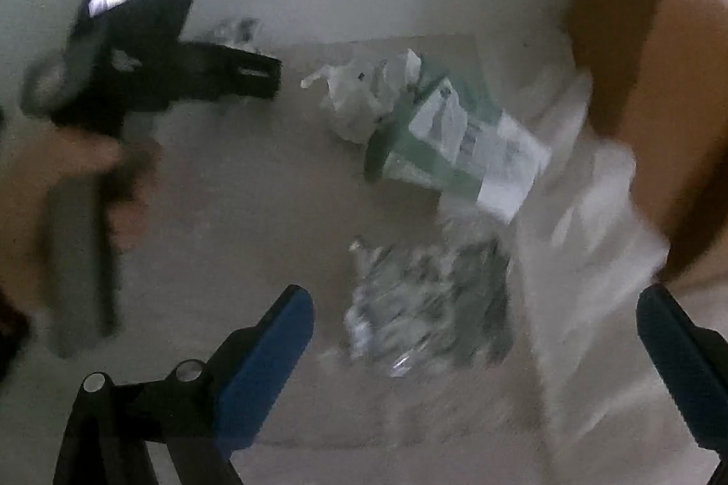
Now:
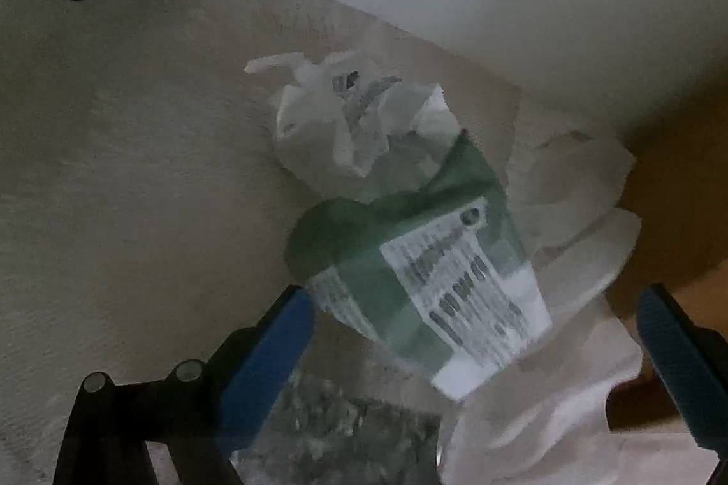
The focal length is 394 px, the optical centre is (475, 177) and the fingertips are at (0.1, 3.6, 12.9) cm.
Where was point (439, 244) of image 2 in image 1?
[437, 114]
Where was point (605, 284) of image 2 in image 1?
[583, 117]
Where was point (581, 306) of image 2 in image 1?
[573, 139]
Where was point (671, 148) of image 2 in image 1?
[586, 16]
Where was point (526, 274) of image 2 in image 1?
[509, 120]
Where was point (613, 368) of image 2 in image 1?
[617, 169]
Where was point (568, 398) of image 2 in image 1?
[591, 194]
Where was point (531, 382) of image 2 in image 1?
[560, 199]
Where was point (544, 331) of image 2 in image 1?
[549, 159]
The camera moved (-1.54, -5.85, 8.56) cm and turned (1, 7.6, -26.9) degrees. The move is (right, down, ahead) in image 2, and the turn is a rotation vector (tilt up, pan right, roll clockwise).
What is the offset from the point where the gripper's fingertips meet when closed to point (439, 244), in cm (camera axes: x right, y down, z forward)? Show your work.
In image 1: (437, 114)
Lens distortion: small
With the camera's turn undone = (437, 114) rotated by (-1, -7.6, 26.9) degrees = (417, 97)
Parallax in y = 97 - 244 = -147 px
Pixels from centre = 97 - 177 = -80 px
Depth = (focal length * move down - pixels from centre * move ahead) / parallax = (394 * (-5.85) - (-80) * 8.56) / (-147) = (-2304.9 - (-684.8)) / (-147) = -1620.1 / (-147) = 11.0 cm
Right of the camera = (x - centre x) * depth / focal length = (439 - 475) * 11.0 / 394 = -1.0 cm
Down from the camera = (y - centre y) * depth / focal length = (244 - 177) * 11.0 / 394 = 1.9 cm
From the fingertips = (right, down, depth) - fingertips = (-1.0, 1.9, 11.0) - (0.1, 3.6, 12.9) = (-1.1, -1.7, -1.9) cm
Is that point where the fingertips would close? no
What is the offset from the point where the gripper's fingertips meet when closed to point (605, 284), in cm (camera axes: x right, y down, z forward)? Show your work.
In image 1: (583, 117)
Lens distortion: small
With the camera's turn undone = (583, 117) rotated by (-1, -7.6, 26.9) degrees = (543, 167)
Parallax in y = 167 - 284 = -117 px
Pixels from centre = 167 - 177 = -10 px
Depth = (focal length * move down - pixels from centre * move ahead) / parallax = (394 * (-5.85) - (-10) * 8.56) / (-117) = (-2304.9 - (-85.6)) / (-117) = -2219.3 / (-117) = 19.0 cm
Right of the camera ~ 6.7 cm
Down from the camera ~ 5.5 cm
From the fingertips = (right, down, depth) - fingertips = (6.7, 5.5, 19.0) - (0.1, 3.6, 12.9) = (6.6, 1.9, 6.1) cm
Is that point where the fingertips would close? no
